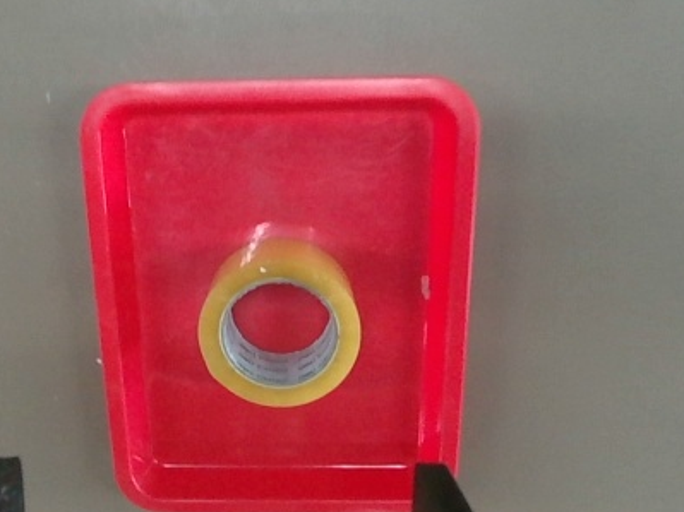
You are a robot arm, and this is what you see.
Please compare the spot at (420, 88) and the spot at (21, 396) and say which is nearer to the camera.
the spot at (420, 88)

Depth estimate for the spot at (576, 288), please. (in cm)
51.6 centimeters

I'm wondering how far the tray at (162, 483) is from the spot at (90, 346). (in cm)
12.6 centimeters

The tray at (162, 483) is how far from the camera? (in cm)
52.7 centimeters

distance camera the spot at (611, 370)
(in cm)
53.9 centimeters

Find the distance between the spot at (90, 346) and the camera. (in cm)
50.7 centimeters

How far is the spot at (611, 370) located from the spot at (420, 88)? (in cm)
27.1 centimeters

Tell me the distance between the spot at (576, 288) and the spot at (21, 396). (in cm)
44.3 centimeters

